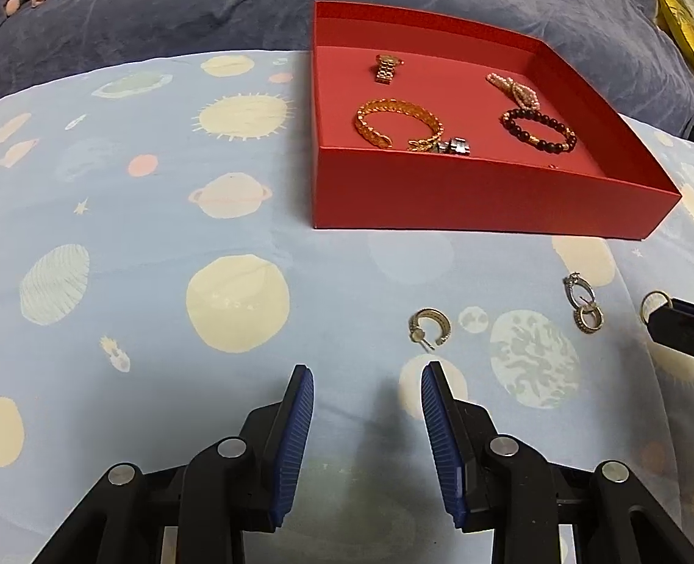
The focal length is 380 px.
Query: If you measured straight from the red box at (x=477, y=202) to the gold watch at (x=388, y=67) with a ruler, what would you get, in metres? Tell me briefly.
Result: Roughly 0.171 m.
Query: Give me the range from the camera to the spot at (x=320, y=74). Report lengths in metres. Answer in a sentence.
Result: It's 0.275 m away.
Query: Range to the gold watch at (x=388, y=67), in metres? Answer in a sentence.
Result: Its depth is about 0.274 m.
